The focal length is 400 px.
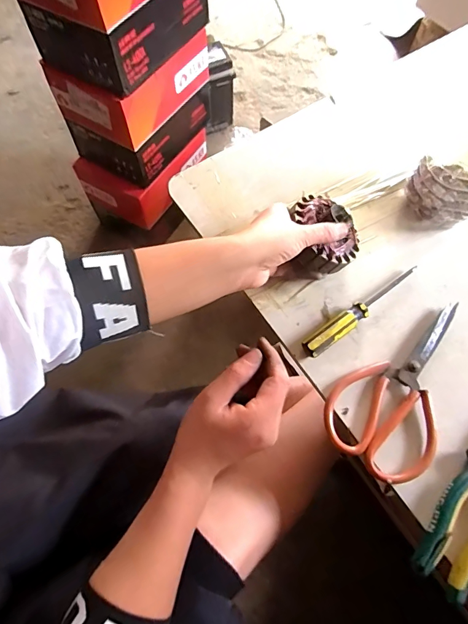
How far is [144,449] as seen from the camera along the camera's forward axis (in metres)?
0.408

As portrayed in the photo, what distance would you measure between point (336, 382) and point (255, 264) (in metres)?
0.157

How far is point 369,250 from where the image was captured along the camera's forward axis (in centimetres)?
48.1

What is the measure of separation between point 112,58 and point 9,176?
2.259 ft

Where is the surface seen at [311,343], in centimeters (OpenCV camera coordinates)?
(8.1, 3.3, 41.3)

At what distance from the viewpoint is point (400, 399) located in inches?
16.06

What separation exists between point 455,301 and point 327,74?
109.3cm

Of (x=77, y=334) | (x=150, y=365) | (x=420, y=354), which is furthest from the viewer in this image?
(x=150, y=365)

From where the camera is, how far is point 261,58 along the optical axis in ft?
4.212

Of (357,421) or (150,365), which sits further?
(150,365)

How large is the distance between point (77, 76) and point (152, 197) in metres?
0.256

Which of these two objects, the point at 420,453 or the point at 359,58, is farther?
the point at 359,58

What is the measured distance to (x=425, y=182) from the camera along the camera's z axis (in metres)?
0.482

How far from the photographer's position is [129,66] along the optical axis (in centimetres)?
62.2

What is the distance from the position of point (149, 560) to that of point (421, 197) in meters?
0.481

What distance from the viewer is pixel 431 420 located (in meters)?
0.389

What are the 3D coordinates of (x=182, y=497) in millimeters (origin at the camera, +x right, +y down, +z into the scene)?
(-43, 156, 334)

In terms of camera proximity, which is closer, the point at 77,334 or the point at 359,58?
the point at 77,334

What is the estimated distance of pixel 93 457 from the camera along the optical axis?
15.43 inches

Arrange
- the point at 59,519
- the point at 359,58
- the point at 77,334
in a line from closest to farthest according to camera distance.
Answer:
the point at 77,334
the point at 59,519
the point at 359,58

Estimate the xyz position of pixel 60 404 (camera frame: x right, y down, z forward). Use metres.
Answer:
(-0.226, 0.120, 0.520)

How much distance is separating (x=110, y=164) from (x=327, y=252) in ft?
2.019

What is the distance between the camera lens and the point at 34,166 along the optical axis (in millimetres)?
1132
